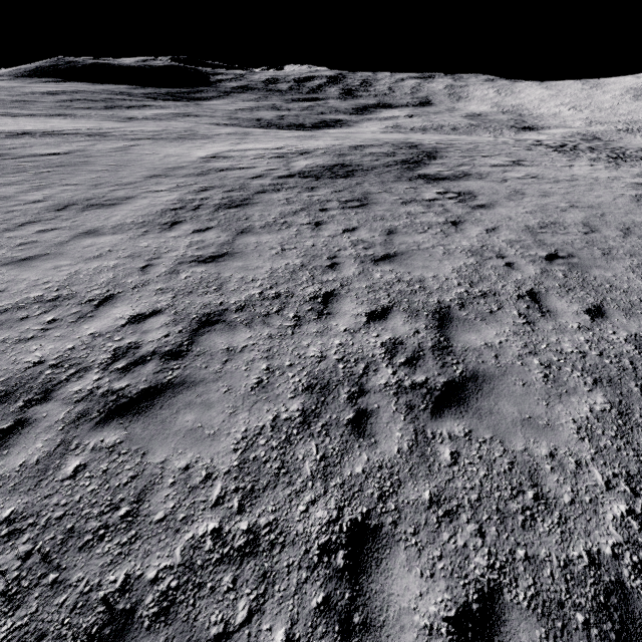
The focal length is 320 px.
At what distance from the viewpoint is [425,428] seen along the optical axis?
3.93 metres

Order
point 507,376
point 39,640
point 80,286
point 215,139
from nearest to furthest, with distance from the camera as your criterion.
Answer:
point 39,640, point 507,376, point 80,286, point 215,139

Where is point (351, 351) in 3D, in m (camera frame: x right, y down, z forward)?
(0.47, 0.47, 4.98)

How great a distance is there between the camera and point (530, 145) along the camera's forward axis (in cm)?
2705

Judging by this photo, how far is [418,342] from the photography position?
5.19 metres

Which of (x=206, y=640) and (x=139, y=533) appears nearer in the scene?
(x=206, y=640)

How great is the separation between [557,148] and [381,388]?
31285 mm

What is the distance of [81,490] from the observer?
3270 millimetres

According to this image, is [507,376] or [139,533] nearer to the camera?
[139,533]

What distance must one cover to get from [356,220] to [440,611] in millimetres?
8973

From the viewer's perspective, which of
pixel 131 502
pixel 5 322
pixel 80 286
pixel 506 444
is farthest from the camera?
pixel 80 286

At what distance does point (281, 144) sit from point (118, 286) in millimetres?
19320

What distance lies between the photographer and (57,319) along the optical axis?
18.0ft

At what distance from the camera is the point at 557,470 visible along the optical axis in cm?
356

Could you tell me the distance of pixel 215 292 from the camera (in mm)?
6254

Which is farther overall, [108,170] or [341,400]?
[108,170]

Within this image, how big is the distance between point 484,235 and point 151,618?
9929 mm

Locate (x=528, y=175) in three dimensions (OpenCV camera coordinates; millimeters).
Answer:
(10184, -7176, 15781)

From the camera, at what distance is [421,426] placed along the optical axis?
13.0 ft

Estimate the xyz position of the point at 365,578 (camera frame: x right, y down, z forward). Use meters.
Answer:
(0.39, 2.22, 2.77)

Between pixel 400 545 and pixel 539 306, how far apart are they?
5.21 meters

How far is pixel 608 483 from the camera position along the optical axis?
3.47m

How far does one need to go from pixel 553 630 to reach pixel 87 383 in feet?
18.2
